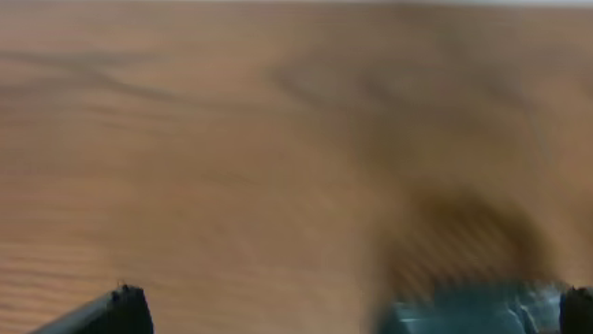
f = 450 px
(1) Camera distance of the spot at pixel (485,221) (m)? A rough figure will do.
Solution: Somewhere near 0.36 m.
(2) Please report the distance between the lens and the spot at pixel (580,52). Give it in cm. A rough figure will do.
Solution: About 39 cm from the camera.
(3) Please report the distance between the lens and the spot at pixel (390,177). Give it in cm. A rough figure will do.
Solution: It's 38 cm away.
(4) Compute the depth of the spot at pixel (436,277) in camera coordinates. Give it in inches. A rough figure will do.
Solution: Close to 14 in.
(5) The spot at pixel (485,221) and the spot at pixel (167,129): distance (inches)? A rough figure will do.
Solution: That's roughly 12 in.
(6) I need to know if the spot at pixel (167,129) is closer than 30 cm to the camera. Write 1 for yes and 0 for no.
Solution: 0
